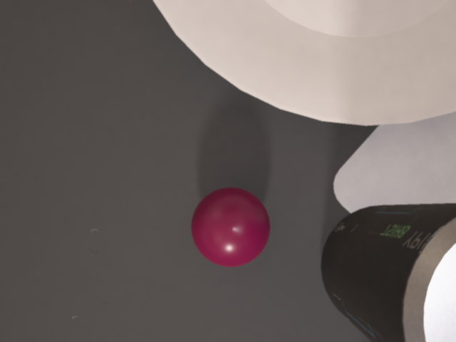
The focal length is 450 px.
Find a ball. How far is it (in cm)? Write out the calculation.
Location: (230, 226)
Opposite edges: (230, 187), (230, 266)
Size in the image = 266 − 187 = 79 px
Actual size ≈ 3.8 cm
Distance from the camera = focal length × actual size / size in the image = 450 × 3.8 / 79 = 21.6 cm
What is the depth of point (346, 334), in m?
0.240
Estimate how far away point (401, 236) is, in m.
0.147
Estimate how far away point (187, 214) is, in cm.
24.5
